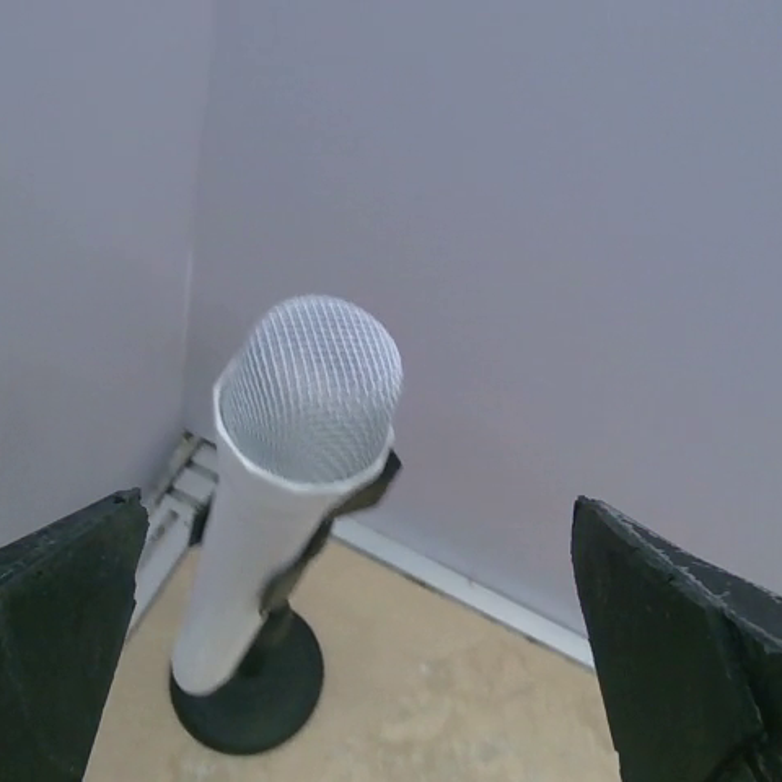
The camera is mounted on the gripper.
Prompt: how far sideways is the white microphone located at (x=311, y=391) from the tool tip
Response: Left 12 millimetres.

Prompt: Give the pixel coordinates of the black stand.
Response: (x=250, y=693)

